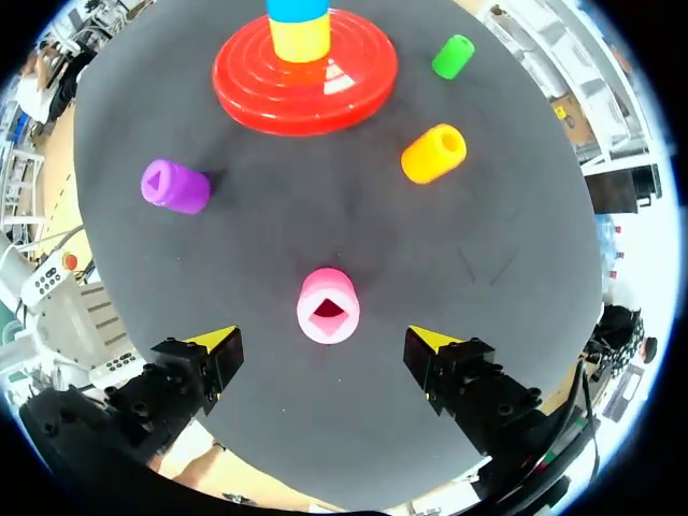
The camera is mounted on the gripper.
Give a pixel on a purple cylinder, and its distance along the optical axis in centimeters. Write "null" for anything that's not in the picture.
(174, 186), 12.0 centimeters
